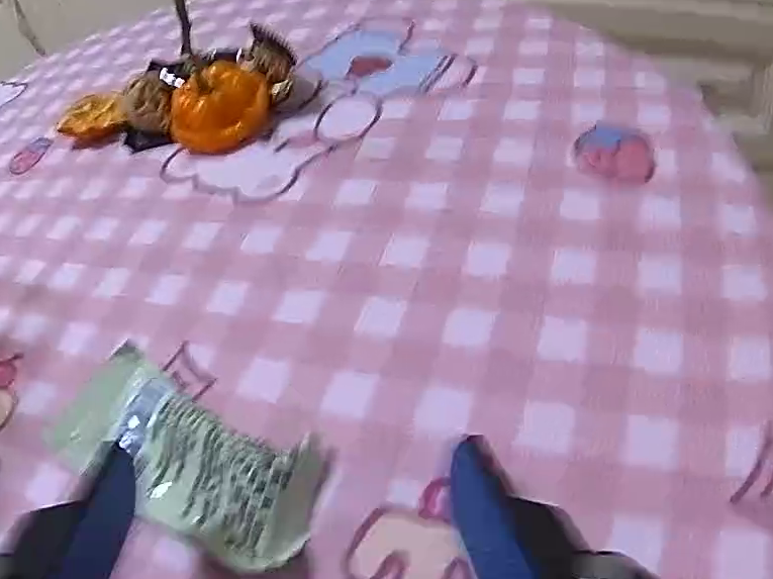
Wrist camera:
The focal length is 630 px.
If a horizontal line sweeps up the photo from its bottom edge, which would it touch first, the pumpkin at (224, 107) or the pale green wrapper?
The pale green wrapper.
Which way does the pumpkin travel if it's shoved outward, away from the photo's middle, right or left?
Left.
